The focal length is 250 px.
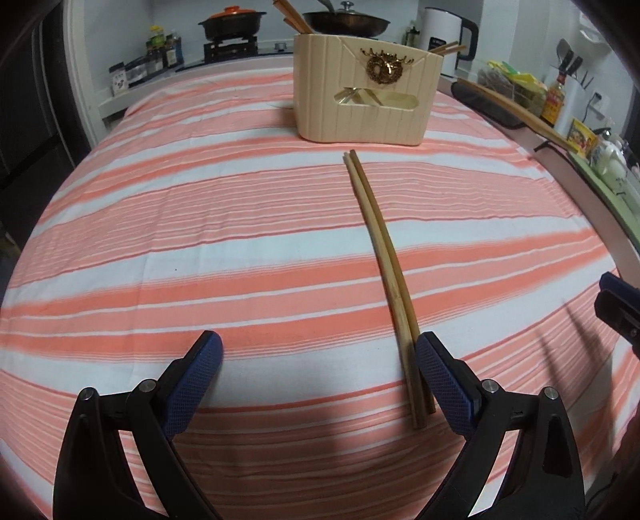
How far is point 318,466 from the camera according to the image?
0.084 m

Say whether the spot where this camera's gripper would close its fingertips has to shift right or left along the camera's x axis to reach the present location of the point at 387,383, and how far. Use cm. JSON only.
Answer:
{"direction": "right", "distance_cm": 3.5}

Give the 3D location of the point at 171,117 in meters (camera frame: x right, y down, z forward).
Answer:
(-0.261, -0.263, 0.326)

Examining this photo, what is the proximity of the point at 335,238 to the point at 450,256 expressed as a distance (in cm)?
8.4

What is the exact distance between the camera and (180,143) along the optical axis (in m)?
0.253

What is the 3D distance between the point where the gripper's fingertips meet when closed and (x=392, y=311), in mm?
43

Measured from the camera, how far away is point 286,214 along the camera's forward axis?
177 mm

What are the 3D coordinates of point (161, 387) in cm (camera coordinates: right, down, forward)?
(-5.4, 4.2, 6.6)

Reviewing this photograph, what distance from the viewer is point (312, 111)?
22.1 cm

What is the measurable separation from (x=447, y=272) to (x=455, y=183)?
0.410ft

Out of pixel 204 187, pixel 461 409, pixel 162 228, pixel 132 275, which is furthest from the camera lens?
pixel 204 187

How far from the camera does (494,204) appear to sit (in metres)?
0.205

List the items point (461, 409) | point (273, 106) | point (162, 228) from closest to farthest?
point (461, 409) → point (162, 228) → point (273, 106)

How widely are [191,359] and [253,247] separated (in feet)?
0.289

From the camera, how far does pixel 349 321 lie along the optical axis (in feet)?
0.425

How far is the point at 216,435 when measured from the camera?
8.9 centimetres

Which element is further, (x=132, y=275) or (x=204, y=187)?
(x=204, y=187)

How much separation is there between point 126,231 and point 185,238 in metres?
0.068

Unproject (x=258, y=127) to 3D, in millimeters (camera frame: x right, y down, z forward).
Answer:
(-75, -174, 273)

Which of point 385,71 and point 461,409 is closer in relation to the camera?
point 461,409

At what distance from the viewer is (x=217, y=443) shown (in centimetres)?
8.7

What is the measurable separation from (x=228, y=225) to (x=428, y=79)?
0.834 ft

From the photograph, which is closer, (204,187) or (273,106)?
(204,187)

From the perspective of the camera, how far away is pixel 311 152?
233 mm

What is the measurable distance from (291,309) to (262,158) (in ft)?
0.539

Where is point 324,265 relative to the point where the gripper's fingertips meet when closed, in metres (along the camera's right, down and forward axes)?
(0.005, -0.034, 0.020)

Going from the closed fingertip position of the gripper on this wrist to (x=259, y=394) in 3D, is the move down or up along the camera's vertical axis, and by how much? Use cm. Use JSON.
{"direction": "down", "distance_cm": 2.7}
